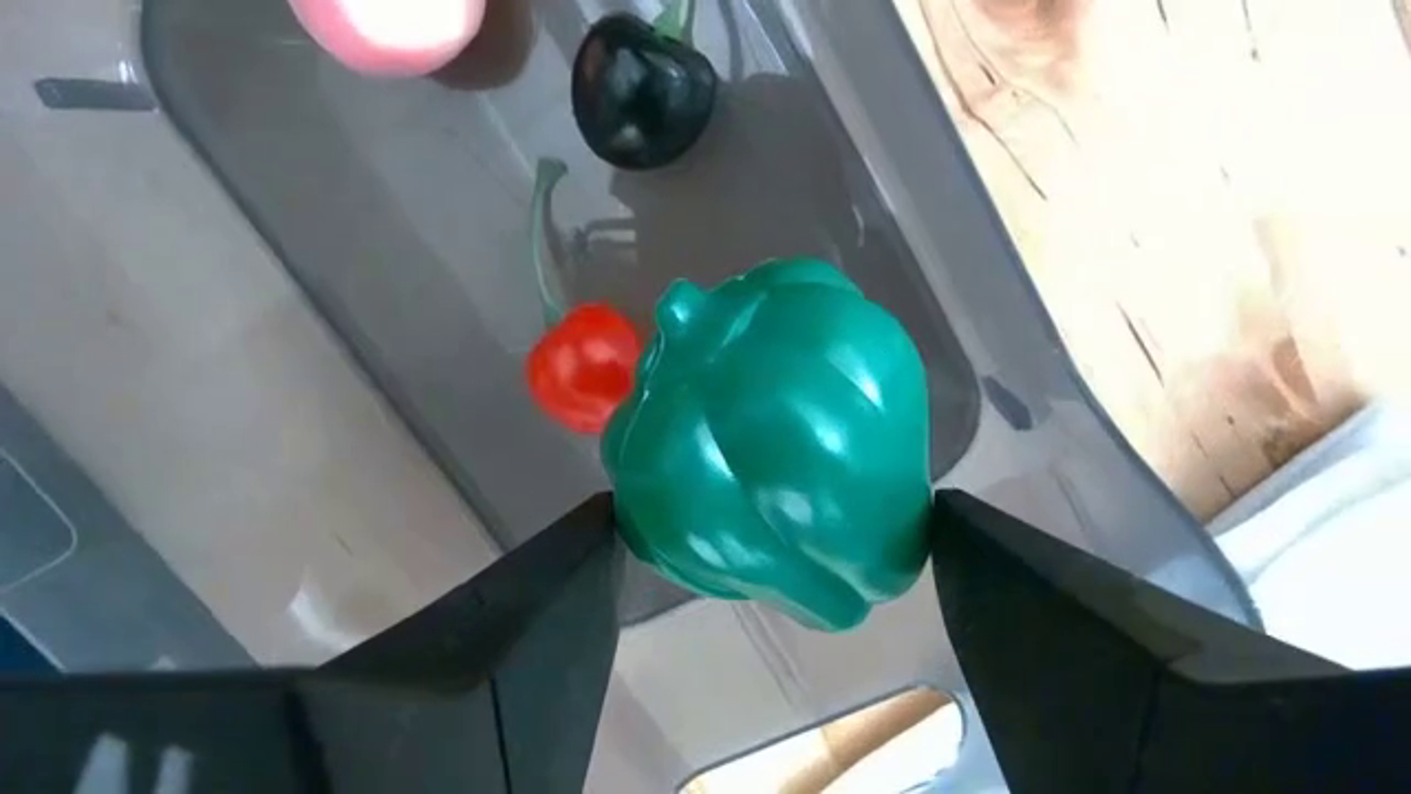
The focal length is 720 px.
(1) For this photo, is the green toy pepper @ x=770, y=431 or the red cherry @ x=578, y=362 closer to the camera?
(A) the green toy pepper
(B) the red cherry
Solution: A
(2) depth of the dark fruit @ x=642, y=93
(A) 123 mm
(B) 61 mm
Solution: A
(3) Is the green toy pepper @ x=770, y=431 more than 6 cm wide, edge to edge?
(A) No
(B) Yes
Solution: A
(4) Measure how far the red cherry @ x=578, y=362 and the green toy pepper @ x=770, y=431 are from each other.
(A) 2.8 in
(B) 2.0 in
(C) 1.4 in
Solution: A
